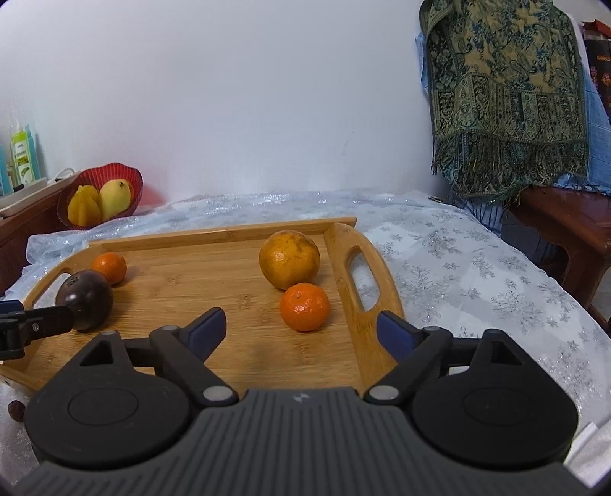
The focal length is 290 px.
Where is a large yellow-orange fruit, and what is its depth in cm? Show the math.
Pixel: (289, 257)
Endpoints: (260, 267), (317, 248)
Size in pixels = √((317 - 260)² + (267 - 248)²) = 60 px
Actual size ≈ 5.1 cm
Distance from the camera = focal length × actual size / size in pixels = 290 × 5.1 / 60 = 24.6 cm
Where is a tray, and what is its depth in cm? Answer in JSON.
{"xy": [179, 274], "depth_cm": 28.2}
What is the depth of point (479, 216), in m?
0.550
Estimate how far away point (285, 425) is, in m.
0.047
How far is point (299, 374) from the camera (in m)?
0.171
